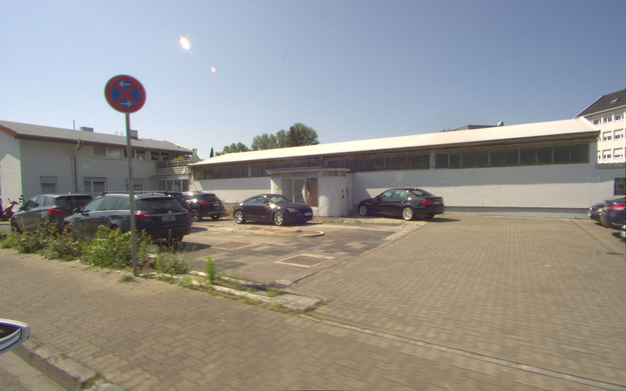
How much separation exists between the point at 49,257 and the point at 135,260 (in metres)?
3.33

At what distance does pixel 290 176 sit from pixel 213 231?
7211 millimetres

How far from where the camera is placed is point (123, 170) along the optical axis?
90.2 ft

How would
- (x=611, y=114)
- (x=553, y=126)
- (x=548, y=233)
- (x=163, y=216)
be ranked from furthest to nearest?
(x=611, y=114)
(x=553, y=126)
(x=548, y=233)
(x=163, y=216)

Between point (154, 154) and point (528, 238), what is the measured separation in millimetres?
33237

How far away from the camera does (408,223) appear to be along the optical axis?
44.5 ft

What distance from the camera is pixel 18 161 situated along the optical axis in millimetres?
22315

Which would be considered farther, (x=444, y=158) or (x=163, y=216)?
(x=444, y=158)

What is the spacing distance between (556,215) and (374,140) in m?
11.6

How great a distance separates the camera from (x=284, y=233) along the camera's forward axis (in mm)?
11050

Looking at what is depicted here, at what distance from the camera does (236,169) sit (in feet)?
81.2

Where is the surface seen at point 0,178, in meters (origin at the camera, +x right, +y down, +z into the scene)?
(-23.88, -1.70, 24.42)

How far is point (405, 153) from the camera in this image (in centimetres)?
1781

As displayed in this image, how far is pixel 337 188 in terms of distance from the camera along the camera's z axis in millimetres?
16368

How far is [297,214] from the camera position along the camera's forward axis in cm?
1351

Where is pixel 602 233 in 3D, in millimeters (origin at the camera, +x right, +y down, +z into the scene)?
(9446, 1021, 10474)

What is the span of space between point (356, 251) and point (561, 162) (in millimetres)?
12023

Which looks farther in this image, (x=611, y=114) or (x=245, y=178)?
(x=611, y=114)

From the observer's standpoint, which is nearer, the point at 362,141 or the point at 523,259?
the point at 523,259

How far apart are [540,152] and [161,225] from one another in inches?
620

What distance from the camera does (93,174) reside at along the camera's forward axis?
2550cm

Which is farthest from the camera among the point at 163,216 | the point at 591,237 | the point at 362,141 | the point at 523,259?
the point at 362,141

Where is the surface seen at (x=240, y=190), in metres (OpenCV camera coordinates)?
(-5.55, -0.79, 24.48)
